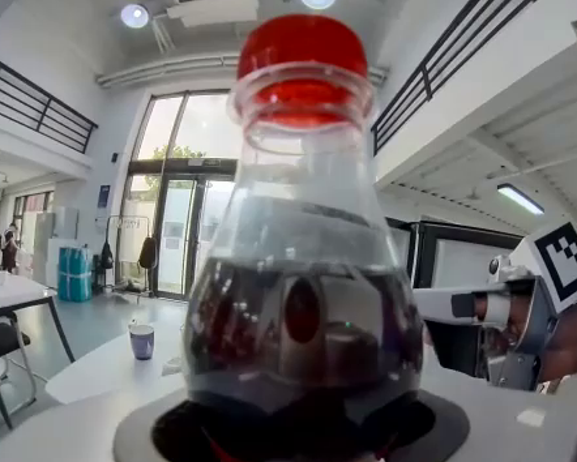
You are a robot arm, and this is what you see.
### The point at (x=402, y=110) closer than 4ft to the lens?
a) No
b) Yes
a

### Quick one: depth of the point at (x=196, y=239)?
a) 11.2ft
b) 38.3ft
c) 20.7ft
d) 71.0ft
a

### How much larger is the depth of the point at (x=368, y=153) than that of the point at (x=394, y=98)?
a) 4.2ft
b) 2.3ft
b

